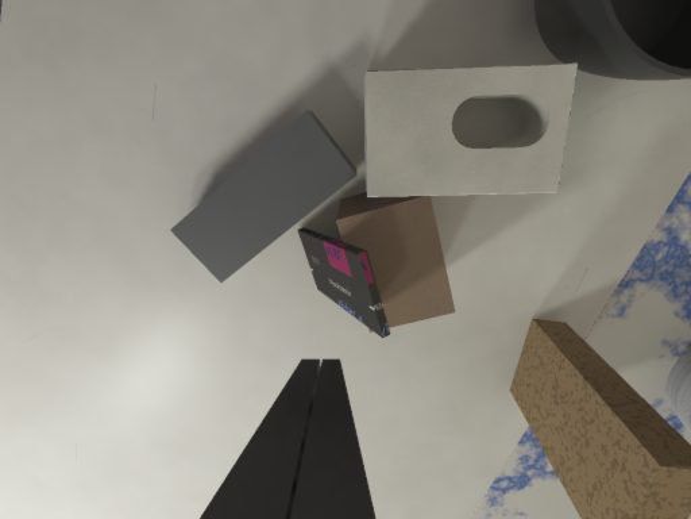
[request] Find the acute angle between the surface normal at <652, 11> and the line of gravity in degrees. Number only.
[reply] 0
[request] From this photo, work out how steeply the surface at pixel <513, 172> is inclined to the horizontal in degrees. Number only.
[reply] 0
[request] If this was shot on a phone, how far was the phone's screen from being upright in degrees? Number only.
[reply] 70
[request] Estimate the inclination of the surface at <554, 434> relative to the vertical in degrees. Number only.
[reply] 0
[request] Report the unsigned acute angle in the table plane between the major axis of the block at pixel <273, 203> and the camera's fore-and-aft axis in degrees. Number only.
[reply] 47
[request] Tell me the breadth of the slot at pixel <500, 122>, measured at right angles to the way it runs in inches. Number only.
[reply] 0.9
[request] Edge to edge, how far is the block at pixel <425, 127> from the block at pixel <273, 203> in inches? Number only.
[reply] 0.2
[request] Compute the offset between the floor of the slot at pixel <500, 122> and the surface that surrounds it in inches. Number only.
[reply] 1.2
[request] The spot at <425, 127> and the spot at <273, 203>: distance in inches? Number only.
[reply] 3.9
